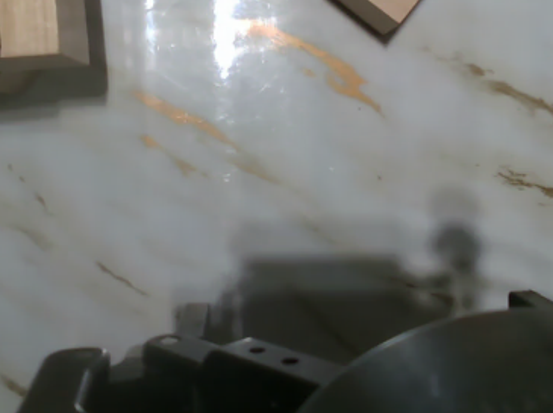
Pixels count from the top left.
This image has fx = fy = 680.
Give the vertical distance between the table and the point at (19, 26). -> 115 mm
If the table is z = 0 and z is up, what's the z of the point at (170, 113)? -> 0 mm
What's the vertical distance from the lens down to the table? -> 425 mm
